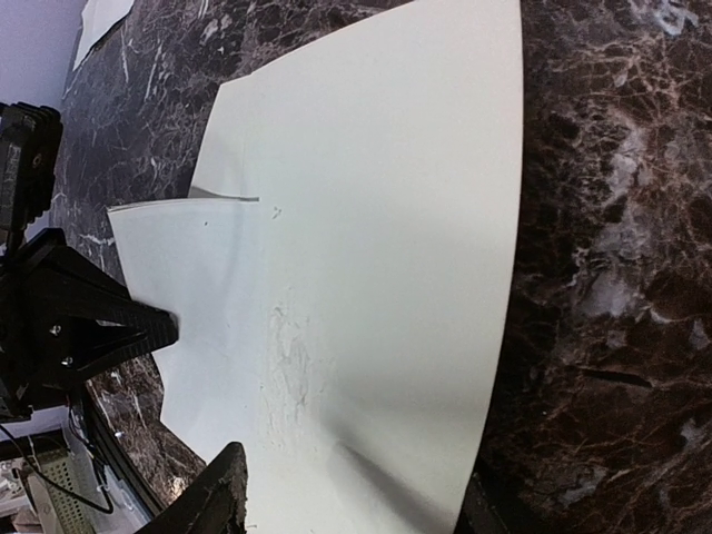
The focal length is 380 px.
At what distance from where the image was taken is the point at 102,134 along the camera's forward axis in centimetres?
27.1

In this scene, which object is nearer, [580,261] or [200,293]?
[580,261]

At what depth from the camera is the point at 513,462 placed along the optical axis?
0.085 metres

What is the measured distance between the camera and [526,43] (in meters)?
0.076

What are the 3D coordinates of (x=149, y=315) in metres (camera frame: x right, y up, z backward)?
(-0.095, -0.023, -0.167)

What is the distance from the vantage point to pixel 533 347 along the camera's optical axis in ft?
0.269

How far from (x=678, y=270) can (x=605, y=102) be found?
40 mm

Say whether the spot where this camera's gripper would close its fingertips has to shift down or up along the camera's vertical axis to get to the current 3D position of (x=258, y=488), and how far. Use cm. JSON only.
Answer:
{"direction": "down", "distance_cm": 4.8}

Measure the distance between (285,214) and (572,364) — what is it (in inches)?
3.87

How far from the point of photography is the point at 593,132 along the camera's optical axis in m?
0.070

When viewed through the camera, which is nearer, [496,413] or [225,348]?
[496,413]

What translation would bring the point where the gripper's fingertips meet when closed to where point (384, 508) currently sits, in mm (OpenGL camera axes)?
(12, -27, -15)

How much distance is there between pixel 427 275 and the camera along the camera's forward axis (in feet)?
0.316

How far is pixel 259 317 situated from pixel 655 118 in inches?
5.41

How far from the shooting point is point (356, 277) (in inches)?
4.34

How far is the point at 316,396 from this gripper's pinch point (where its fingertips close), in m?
0.032

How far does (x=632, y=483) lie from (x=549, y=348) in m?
0.043

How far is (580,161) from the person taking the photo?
0.238ft

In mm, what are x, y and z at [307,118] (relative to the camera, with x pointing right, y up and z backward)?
(-13, 50, -120)

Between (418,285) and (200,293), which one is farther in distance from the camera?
(200,293)

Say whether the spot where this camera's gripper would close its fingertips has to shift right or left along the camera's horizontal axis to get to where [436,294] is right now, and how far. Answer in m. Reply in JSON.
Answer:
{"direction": "right", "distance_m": 0.023}

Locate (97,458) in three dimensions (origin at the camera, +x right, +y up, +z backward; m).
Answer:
(-0.308, -0.236, -0.363)

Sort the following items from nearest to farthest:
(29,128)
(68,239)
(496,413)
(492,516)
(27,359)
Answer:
1. (492,516)
2. (496,413)
3. (29,128)
4. (27,359)
5. (68,239)

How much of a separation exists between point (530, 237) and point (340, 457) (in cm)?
9.1

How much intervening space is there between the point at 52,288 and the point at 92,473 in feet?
1.597

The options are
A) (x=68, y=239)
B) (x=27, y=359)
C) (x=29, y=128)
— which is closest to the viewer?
(x=29, y=128)

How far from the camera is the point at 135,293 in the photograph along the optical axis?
16.3 centimetres
